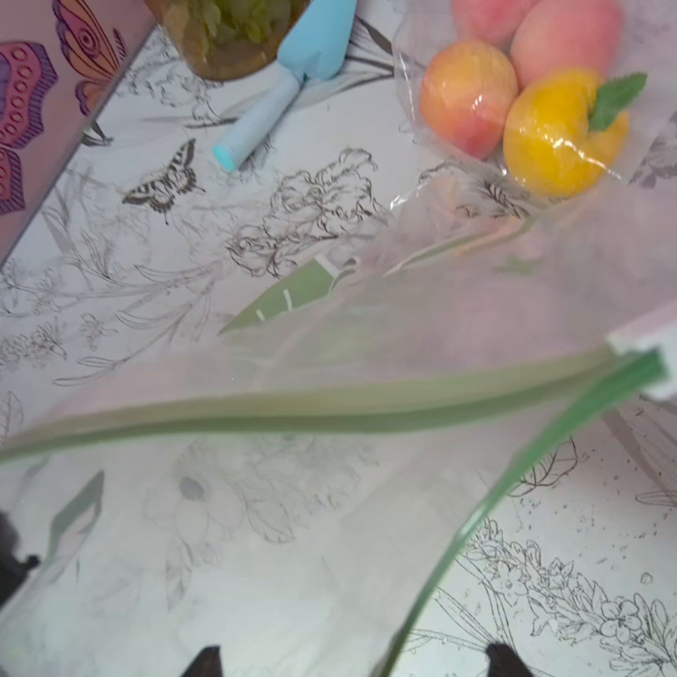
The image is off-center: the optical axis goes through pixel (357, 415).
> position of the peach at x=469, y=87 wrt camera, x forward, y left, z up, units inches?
(12.3, -3.0, 7.8)
